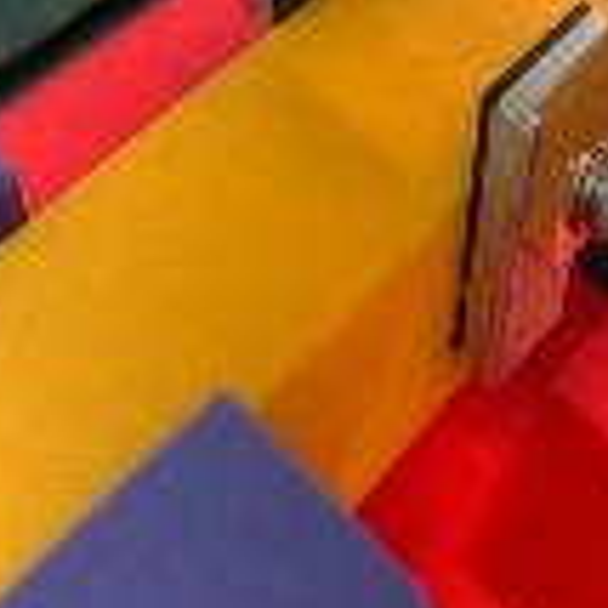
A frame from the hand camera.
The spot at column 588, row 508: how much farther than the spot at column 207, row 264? 55 mm
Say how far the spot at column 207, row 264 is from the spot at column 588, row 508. 92 mm
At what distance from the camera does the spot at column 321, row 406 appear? 111 mm
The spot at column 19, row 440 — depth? 97 mm
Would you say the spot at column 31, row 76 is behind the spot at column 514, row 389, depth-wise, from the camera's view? yes
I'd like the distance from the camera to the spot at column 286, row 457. 84 mm
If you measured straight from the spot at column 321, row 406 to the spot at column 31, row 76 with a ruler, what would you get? 251 mm
